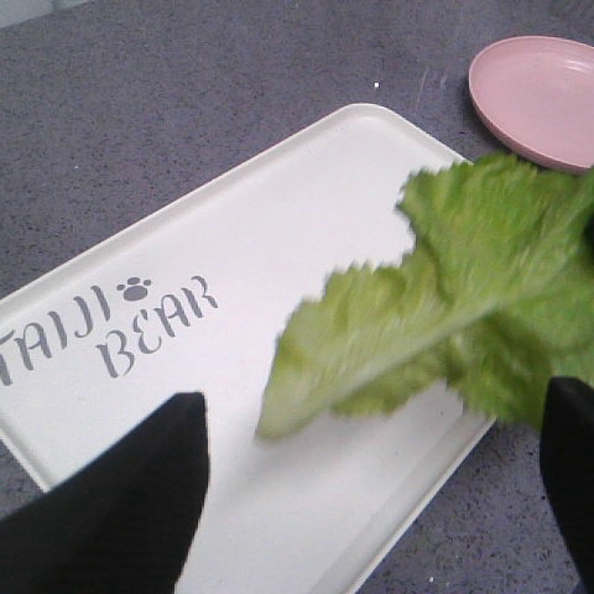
Q: Tell me whether the jaws would still fall short of the tray once pushed 10 cm along their axis.
A: Yes.
Q: The tray right of the gripper?
A: No.
Q: Is the leaf left or right of the robot hand?
A: Right.
Q: gripper pushed 20 cm where it points... still short of the leaf?
A: No.
